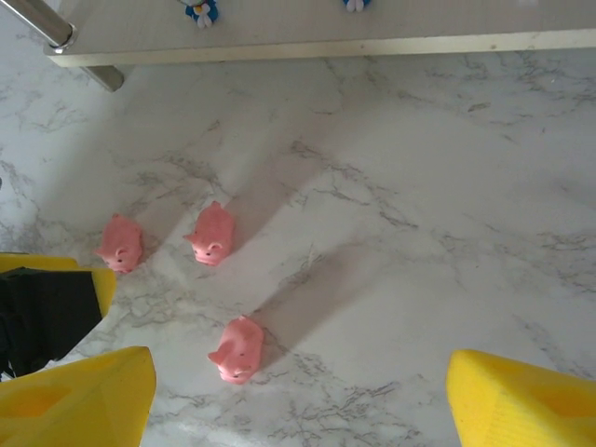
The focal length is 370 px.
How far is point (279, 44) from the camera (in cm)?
26.5
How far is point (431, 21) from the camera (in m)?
0.237
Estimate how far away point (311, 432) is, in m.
0.249
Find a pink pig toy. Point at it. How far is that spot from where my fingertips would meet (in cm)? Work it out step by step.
Where the fingertips would meet: at (300, 368), depth ≈ 9.3 cm
Pink pig toy: at (237, 358), depth ≈ 25.2 cm
Forward = object depth - fingertip depth = 25.2 - 9.3 = 15.9 cm
Right of the fingertips ≈ -4.2 cm
Down from the fingertips ≈ 5.4 cm
Distance = sqrt(forward^2 + right^2 + down^2) = sqrt(15.9^2 + (-4.2)^2 + 5.4^2) = 17.3 cm
